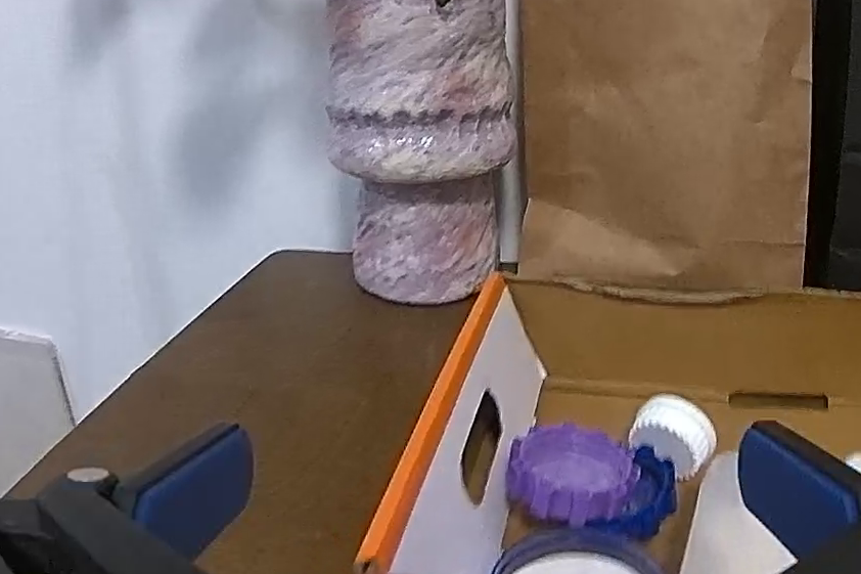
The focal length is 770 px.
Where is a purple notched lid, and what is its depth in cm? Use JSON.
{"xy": [567, 474], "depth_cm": 30.2}
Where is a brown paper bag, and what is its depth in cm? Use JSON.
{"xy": [664, 44], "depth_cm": 50.1}
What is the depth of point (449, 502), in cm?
27.2
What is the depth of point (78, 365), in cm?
80.4
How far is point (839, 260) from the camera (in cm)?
47.0
